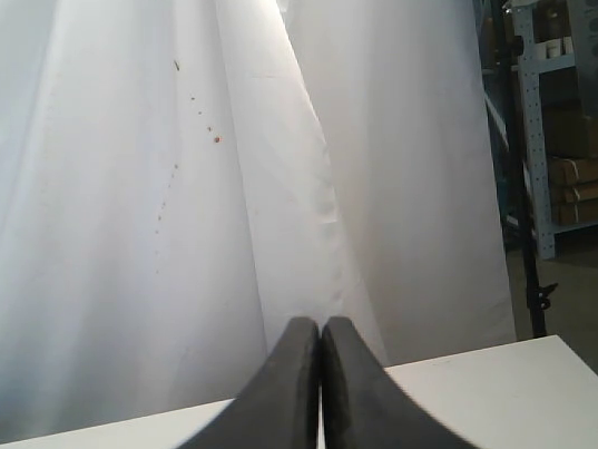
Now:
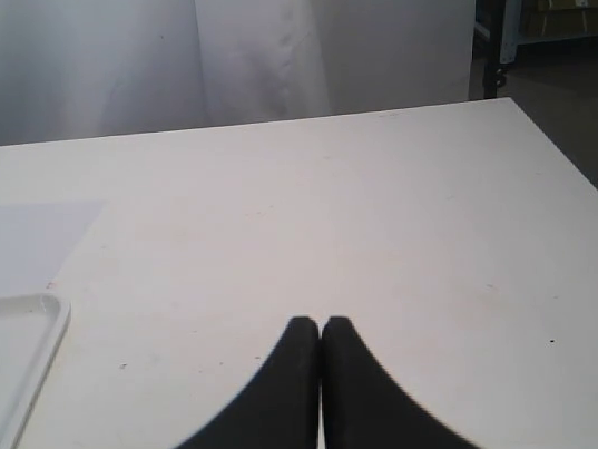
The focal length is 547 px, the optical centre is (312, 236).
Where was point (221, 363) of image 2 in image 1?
out of view
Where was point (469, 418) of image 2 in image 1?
out of view
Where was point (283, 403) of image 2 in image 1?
on the gripper
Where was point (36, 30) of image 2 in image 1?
[120, 313]
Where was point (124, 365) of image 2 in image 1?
out of view
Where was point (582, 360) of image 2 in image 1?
out of view
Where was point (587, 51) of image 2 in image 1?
out of view
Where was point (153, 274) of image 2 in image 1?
out of view
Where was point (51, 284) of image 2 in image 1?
out of view
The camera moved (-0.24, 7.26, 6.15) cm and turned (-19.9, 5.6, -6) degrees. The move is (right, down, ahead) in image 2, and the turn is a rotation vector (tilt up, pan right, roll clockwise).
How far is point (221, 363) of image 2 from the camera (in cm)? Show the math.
Match in image 1: out of view, so can't triangulate
Estimated depth ≈ 35.2 cm
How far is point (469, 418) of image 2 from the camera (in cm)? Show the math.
Match in image 1: out of view, so can't triangulate
Estimated depth ≈ 30.4 cm
